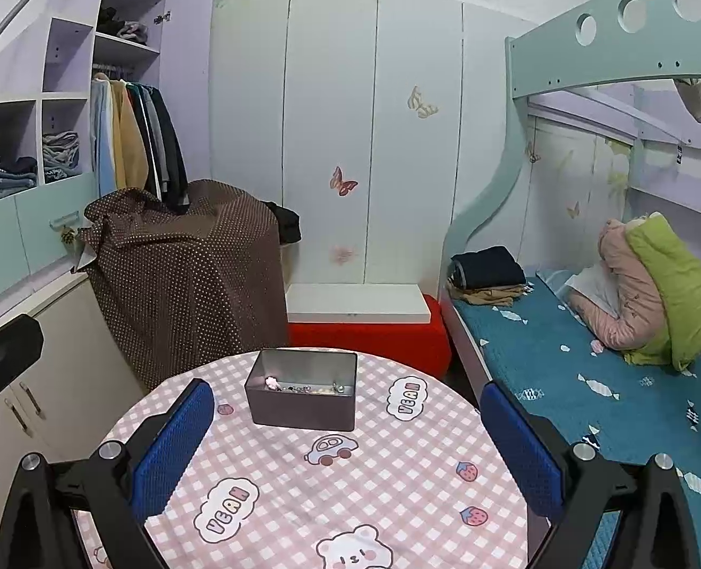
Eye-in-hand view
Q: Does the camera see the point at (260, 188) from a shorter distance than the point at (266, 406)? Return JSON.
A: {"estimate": false}
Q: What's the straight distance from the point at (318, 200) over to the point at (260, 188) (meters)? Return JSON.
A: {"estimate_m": 0.274}
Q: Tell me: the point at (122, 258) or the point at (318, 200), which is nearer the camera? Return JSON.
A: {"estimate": "point at (122, 258)"}
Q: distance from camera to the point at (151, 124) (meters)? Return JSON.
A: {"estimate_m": 1.044}
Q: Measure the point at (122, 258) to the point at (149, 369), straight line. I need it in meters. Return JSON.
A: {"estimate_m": 0.409}
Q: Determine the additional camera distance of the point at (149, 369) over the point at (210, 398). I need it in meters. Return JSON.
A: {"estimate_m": 0.854}
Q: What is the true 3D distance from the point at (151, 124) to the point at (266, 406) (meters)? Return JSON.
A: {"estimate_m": 1.245}
